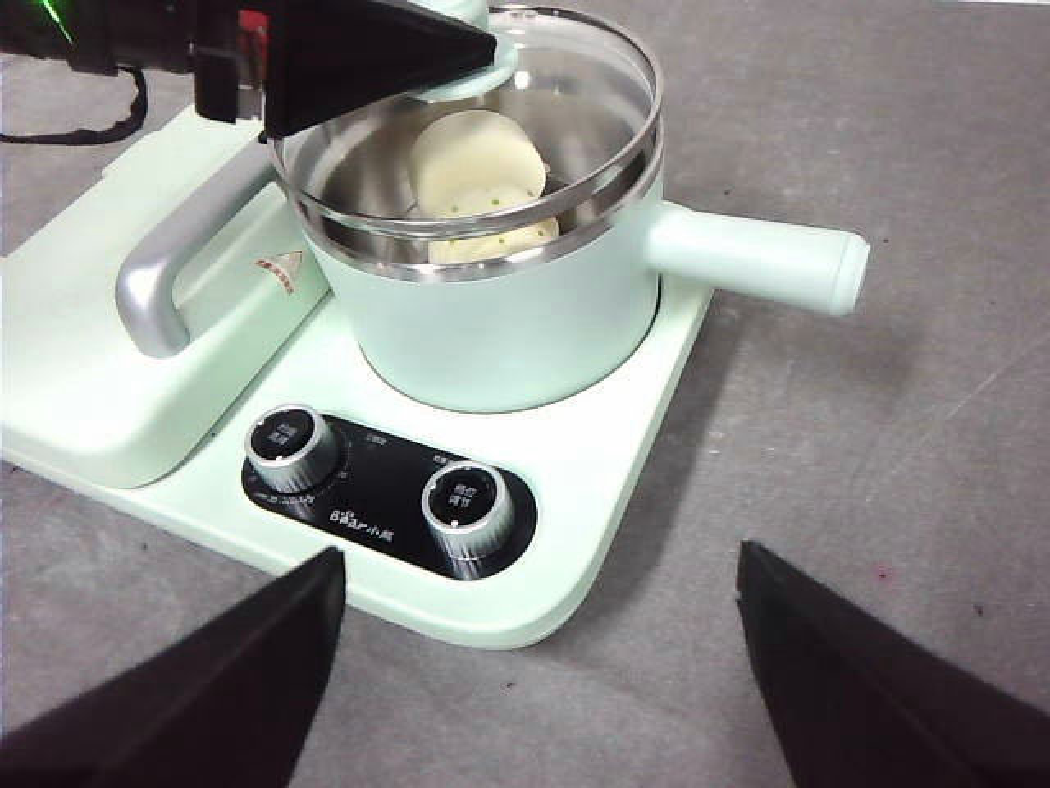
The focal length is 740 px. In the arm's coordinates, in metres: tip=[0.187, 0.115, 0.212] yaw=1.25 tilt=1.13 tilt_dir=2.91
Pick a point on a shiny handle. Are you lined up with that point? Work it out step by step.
Shiny handle: at (151, 319)
Going straight down, the gripper lands: below the image
Gap right in the image ≈ -0.179 m
Gap up in the image ≈ 0.173 m
Image right, in the arm's axes = (cos(yaw), sin(yaw)) = (cos(1.25), sin(1.25)) = (0.315, 0.949)
Image up, in the arm's axes = (-sin(yaw), cos(yaw)) = (-0.949, 0.315)
Move = gap right * image right + gap up * image up = -0.179 * (0.315, 0.949) + 0.173 * (-0.949, 0.315) = (-0.221, -0.115) m
New position = tip + move = (0.187, 0.115) + (-0.221, -0.115) = (-0.034, 0.000) m
Length of the move = sqrt((-0.221)^2 + (-0.115)^2) = 0.249 m
Lined up (within 0.02 m)? 0.249 >= 0.02, so no
